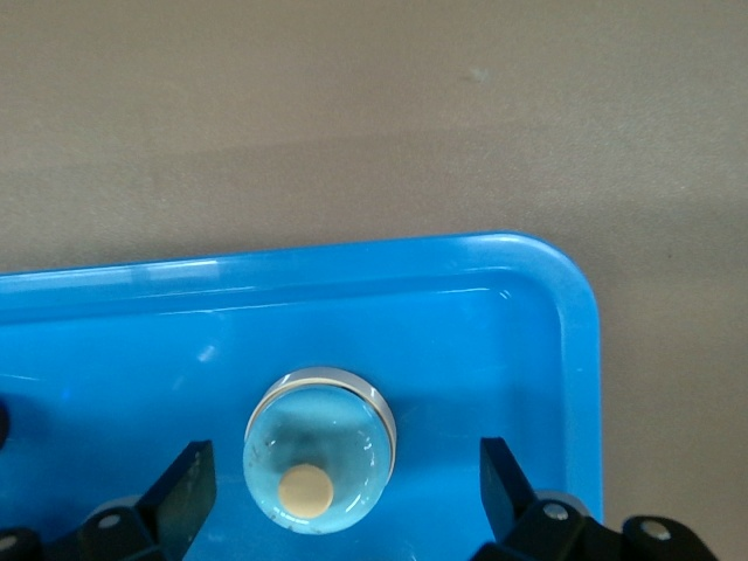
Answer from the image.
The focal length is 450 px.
- Would a move to the left bring the gripper in line with the blue bell at (318, 449)?
- yes
